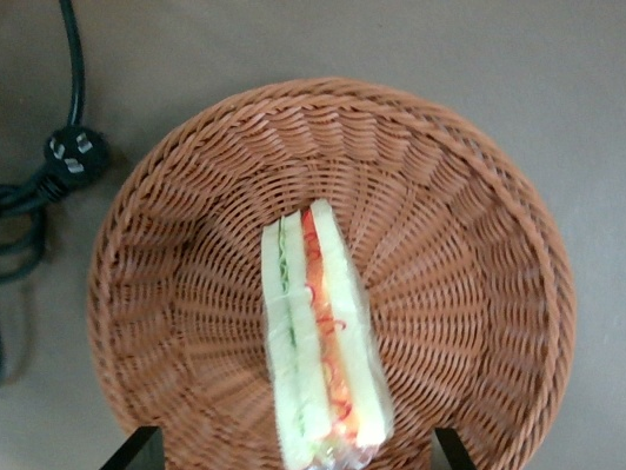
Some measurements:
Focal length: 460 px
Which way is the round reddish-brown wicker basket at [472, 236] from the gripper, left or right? Right
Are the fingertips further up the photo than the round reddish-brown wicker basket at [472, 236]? No
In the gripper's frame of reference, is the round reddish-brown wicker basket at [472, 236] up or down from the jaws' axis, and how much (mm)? Up by 64 mm
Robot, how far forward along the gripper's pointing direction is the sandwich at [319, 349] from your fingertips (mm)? 63 mm
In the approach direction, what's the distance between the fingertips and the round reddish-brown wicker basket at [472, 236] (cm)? 13.5 cm
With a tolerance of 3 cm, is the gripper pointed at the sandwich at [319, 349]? Yes
